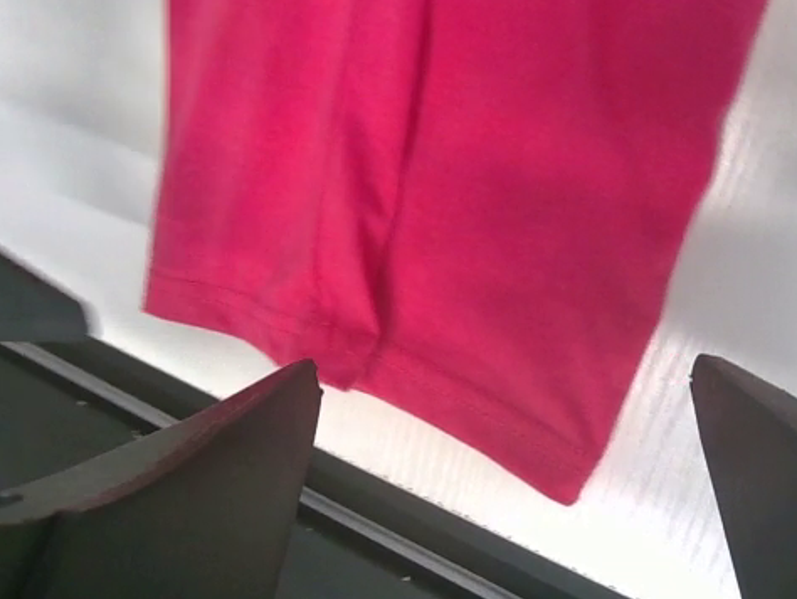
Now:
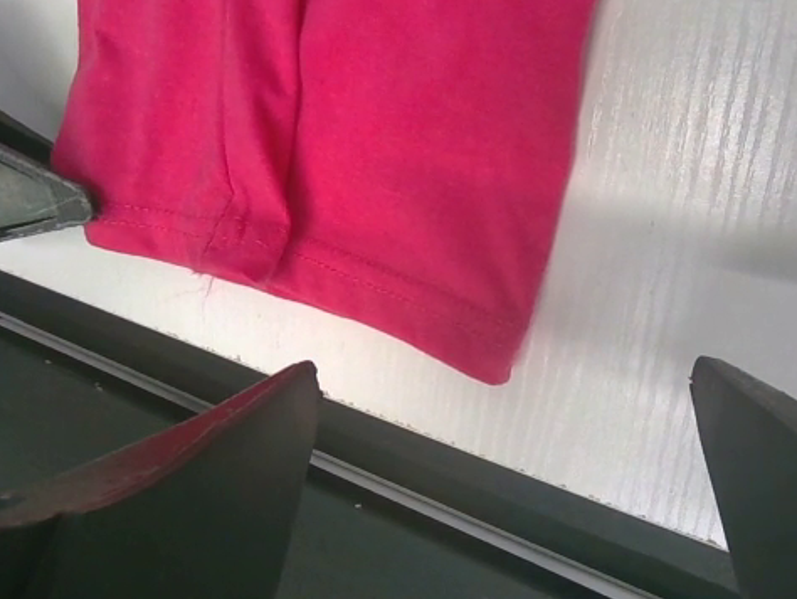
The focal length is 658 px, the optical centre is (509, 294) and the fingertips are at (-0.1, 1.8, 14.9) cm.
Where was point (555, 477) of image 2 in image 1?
[605, 579]
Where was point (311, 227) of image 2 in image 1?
[395, 333]
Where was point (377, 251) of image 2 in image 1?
[461, 366]
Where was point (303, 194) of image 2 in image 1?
[391, 304]
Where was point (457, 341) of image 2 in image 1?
[534, 461]
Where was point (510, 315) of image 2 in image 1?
[587, 446]
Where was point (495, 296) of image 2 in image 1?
[575, 427]
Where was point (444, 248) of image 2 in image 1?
[529, 374]
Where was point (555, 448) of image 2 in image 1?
[611, 560]
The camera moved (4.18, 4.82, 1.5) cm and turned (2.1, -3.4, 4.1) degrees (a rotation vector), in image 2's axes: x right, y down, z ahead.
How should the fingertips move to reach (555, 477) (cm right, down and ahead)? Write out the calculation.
Match in image 1: (605, 579)
Lens distortion: small
Without the rotation = (605, 579) rotated by (-2.1, 3.4, -4.1) degrees = (669, 602)
Parallax in y = 602 − 477 = 125 px
Pixels from centre = 602 − 294 = 308 px
Depth = (focal length × move down − pixels from centre × move ahead) ÷ parallax = (658 × 4.82 − 308 × 1.5) ÷ 125 = (3171.56 − 462) ÷ 125 = 2709.56 ÷ 125 = 21.7 cm
Right of the camera = (x − centre x) × depth ÷ focal length = (555 − 509) × 21.7 ÷ 658 = 1.5 cm
Down from the camera = (y − centre y) × depth ÷ focal length = (477 − 294) × 21.7 ÷ 658 = 6.0 cm
From the fingertips = (right, down, depth) − fingertips = (1.5, 6.0, 21.7) − (-0.1, 1.8, 14.9) = (1.6, 4.2, 6.8) cm
Between the fingers? no
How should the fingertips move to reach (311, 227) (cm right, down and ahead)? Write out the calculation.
Match in image 1: (395, 333)
Lens distortion: small
Without the rotation = (395, 333) rotated by (-2.1, 3.4, -4.1) degrees = (438, 363)
Parallax in y = 363 − 227 = 136 px
Pixels from centre = 363 − 294 = 69 px
Depth = (focal length × move down − pixels from centre × move ahead) ÷ parallax = (658 × 4.82 − 69 × 1.5) ÷ 136 = (3171.56 − 103.5) ÷ 136 = 3068.06 ÷ 136 = 22.6 cm
Right of the camera = (x − centre x) × depth ÷ focal length = (311 − 509) × 22.6 ÷ 658 = -6.8 cm
Down from the camera = (y − centre y) × depth ÷ focal length = (227 − 294) × 22.6 ÷ 658 = -2.3 cm
From the fingertips = (right, down, depth) − fingertips = (-6.8, -2.3, 22.6) − (-0.1, 1.8, 14.9) = (-6.7, -4.1, 7.7) cm
Between the fingers? no
